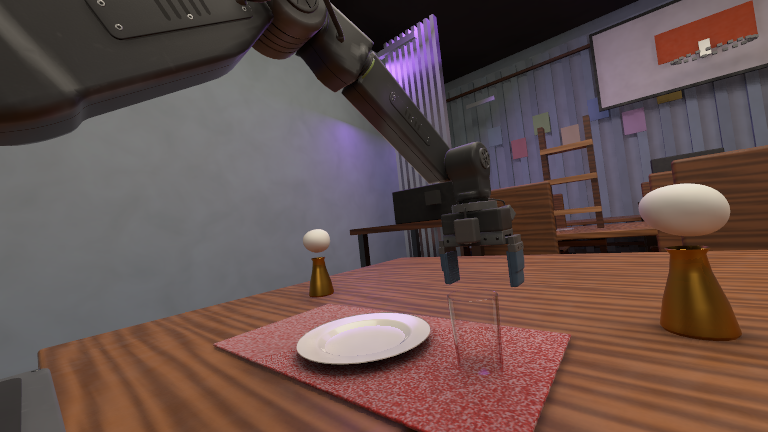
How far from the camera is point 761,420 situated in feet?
0.963

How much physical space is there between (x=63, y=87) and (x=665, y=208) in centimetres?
72.0

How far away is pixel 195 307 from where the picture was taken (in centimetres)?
245.2

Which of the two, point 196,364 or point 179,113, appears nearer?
point 196,364

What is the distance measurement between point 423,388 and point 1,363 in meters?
2.646

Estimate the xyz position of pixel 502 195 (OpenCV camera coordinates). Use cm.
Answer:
(85.7, -14.8, 214.0)

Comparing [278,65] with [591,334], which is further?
[278,65]

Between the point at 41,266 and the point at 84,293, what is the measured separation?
0.904 ft

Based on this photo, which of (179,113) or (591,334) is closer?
(591,334)

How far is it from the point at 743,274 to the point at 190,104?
339.9 cm

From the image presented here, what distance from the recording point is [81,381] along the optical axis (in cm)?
56.4

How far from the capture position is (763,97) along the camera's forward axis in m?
3.831

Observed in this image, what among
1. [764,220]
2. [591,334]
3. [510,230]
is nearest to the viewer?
[510,230]

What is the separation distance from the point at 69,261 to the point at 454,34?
18.930 ft

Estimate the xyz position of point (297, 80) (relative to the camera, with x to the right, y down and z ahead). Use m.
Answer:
(-1.024, -1.605, 3.506)

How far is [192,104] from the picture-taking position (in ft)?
8.527

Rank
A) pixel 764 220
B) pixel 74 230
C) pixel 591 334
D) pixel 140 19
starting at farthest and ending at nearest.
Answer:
pixel 74 230 > pixel 764 220 > pixel 591 334 > pixel 140 19

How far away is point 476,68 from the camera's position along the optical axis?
6.436m

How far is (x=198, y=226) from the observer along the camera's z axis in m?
2.533

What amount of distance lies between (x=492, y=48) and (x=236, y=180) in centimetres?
540.3

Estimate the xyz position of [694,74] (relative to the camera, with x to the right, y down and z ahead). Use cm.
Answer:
(419.2, -191.0, 399.6)

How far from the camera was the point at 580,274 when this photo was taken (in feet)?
3.285

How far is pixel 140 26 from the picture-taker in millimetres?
200
